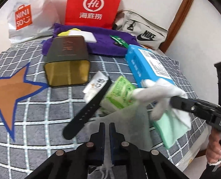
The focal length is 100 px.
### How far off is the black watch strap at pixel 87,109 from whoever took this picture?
14 cm

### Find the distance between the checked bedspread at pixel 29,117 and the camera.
11 cm

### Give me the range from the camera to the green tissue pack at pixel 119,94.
16 cm

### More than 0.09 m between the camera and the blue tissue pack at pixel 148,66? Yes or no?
yes

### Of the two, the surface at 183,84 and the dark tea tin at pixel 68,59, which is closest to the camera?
the dark tea tin at pixel 68,59

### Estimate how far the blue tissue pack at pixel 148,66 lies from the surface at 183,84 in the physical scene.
30 cm

